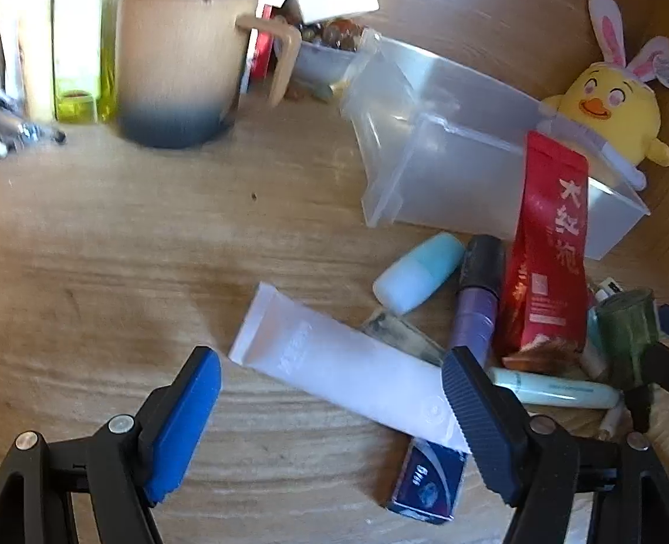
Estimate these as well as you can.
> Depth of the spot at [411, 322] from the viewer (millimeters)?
178 mm.
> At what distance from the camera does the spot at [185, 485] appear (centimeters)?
10.3 cm.
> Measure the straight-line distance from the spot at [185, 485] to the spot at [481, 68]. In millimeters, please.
508 mm.
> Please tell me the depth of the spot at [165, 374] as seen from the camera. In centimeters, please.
12.6 cm.
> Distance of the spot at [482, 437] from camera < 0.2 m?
Yes.
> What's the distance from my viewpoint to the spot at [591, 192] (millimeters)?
205 mm.
